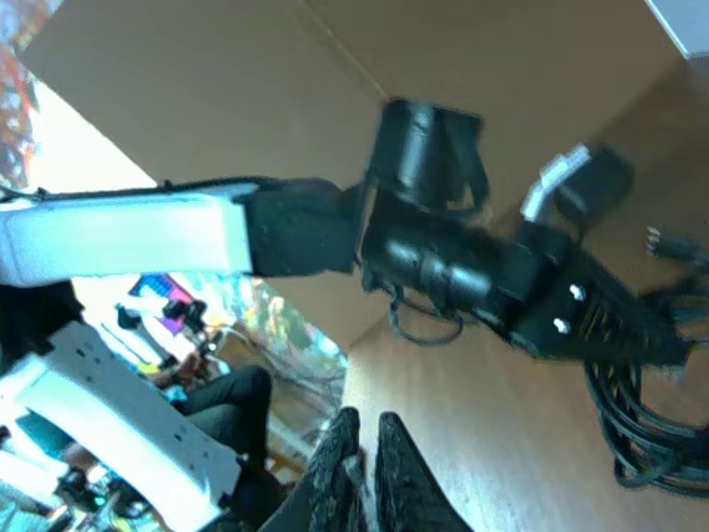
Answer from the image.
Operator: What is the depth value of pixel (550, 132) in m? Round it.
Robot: 0.82
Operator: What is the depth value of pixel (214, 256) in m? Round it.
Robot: 0.33
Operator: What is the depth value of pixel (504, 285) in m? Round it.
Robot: 0.27
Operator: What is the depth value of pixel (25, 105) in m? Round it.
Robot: 1.67
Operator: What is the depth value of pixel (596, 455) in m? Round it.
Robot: 0.38
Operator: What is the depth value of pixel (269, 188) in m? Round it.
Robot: 0.32
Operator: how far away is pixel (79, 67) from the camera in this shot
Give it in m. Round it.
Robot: 0.79
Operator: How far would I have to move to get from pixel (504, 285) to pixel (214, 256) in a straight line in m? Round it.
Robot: 0.19
